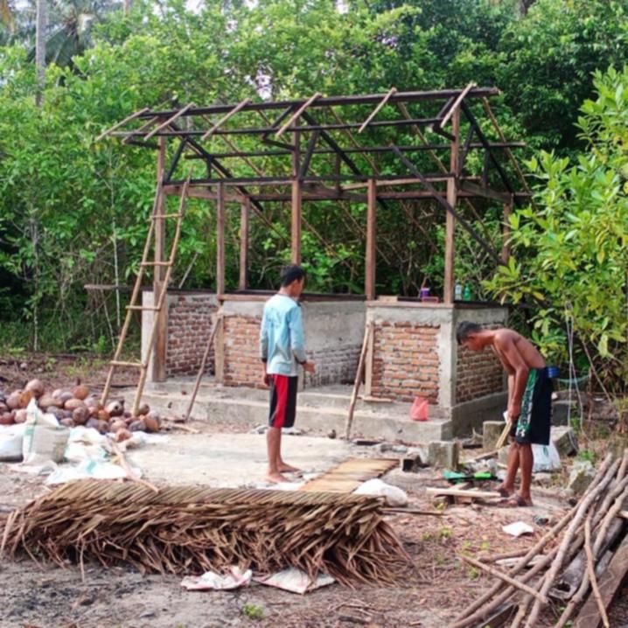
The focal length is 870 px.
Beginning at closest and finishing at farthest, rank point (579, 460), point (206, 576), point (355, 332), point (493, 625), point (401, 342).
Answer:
point (493, 625)
point (206, 576)
point (579, 460)
point (401, 342)
point (355, 332)

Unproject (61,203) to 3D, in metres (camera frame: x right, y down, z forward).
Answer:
(-4.32, -1.90, 14.90)

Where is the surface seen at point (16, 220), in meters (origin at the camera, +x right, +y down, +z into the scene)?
(-5.63, -1.76, 16.44)

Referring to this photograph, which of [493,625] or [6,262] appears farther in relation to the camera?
[6,262]

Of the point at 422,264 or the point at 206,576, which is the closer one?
the point at 206,576

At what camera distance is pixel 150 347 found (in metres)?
10.1

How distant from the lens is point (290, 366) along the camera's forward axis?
7227mm

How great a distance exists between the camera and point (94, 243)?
605 inches

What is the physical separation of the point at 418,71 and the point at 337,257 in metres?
3.57

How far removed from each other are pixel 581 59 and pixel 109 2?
18.7m

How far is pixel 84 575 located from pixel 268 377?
2.80 m

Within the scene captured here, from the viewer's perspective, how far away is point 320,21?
51.2ft

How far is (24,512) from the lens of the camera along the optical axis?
5250mm

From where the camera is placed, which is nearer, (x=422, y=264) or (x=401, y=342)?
(x=401, y=342)

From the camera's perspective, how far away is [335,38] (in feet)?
49.0

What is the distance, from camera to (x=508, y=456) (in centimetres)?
690

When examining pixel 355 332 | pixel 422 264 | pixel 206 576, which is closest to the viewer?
pixel 206 576

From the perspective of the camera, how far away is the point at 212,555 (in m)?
4.95

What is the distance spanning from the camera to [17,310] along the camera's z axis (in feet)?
58.5

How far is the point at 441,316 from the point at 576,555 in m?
5.21

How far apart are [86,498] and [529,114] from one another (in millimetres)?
11008

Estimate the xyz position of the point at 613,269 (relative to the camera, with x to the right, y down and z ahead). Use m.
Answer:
(2.65, -0.39, 7.69)

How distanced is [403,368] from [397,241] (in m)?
5.05
